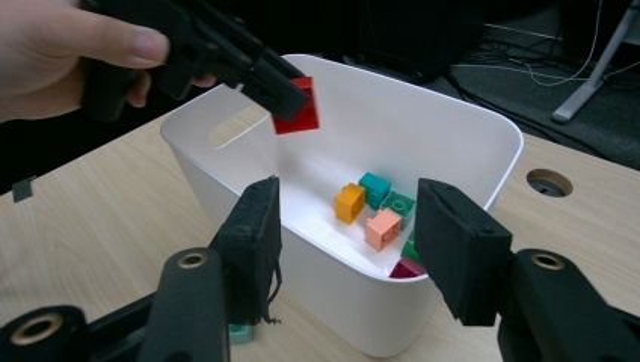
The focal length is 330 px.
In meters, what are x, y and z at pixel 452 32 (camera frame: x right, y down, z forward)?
(0.709, -0.792, 1.743)

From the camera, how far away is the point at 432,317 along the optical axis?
29.2cm

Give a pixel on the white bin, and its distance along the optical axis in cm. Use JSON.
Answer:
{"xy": [483, 119], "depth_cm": 26.4}

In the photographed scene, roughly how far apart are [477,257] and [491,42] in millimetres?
2504

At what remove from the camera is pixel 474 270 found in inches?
2.78

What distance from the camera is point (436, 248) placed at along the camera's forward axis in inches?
3.37

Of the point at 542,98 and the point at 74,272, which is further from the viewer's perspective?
the point at 542,98

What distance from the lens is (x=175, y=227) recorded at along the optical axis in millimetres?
388

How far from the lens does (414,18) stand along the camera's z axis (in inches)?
65.05

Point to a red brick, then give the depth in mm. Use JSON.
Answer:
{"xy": [299, 122], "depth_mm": 225}

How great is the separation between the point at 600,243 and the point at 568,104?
1546 millimetres

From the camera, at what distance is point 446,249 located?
8.1 cm

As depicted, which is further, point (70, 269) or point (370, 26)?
point (370, 26)

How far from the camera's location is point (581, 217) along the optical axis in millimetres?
359

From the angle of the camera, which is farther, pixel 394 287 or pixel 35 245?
pixel 35 245

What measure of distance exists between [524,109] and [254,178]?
1.65 meters

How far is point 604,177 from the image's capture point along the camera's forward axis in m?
0.40

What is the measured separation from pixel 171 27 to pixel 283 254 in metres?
0.15

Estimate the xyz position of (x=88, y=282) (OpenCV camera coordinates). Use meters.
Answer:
(-0.243, 0.108, 0.342)
